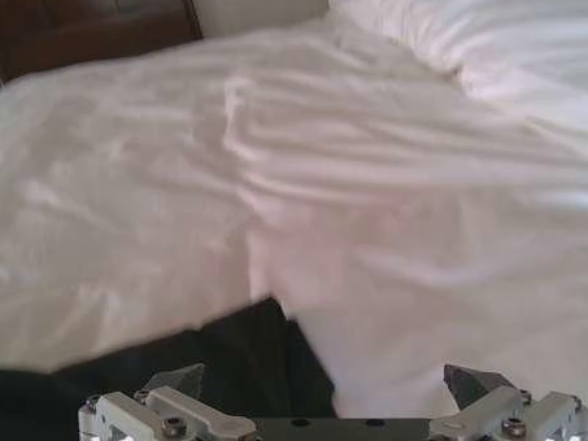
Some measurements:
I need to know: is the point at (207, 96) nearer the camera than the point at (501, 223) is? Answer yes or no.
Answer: no
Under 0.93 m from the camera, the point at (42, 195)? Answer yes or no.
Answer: yes
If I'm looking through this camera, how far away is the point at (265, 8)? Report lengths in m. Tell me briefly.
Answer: The depth of the point at (265, 8) is 3.400 m.
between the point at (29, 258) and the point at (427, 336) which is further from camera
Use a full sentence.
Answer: Of the point at (29, 258) and the point at (427, 336), the more remote from the camera is the point at (29, 258).
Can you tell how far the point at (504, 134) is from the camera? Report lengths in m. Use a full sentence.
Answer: In this image, the depth of the point at (504, 134) is roughly 0.557 m.
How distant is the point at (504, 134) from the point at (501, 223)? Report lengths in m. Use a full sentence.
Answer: The actual distance between the point at (501, 223) and the point at (504, 134) is close to 0.187 m.
